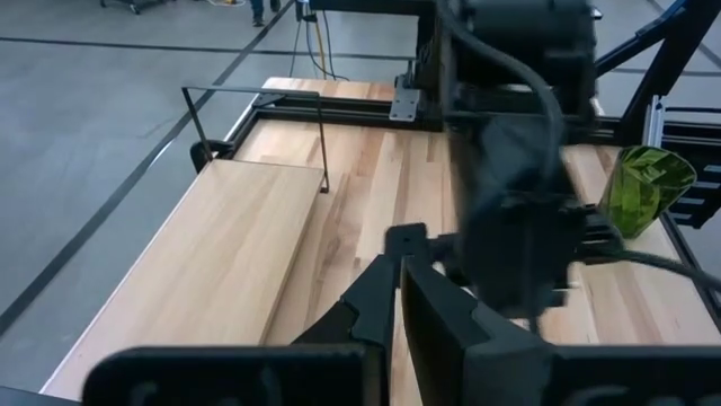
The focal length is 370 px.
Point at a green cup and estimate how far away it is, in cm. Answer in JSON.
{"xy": [651, 176], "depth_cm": 51.1}
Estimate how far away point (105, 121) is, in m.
2.452
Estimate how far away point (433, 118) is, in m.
0.738
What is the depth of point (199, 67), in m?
3.023
